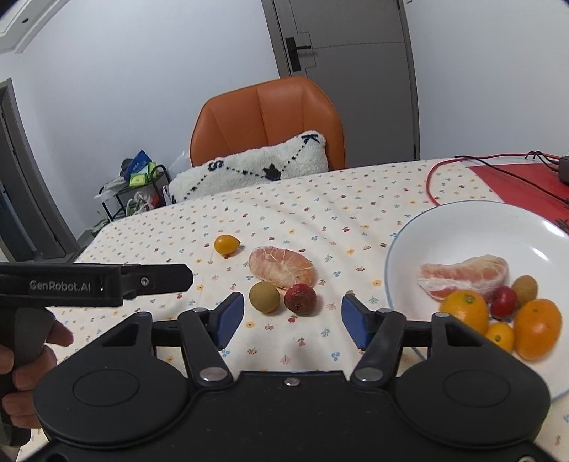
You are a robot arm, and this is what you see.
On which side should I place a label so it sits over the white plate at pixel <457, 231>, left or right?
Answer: Right
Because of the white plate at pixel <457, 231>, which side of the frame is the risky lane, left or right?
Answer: Right
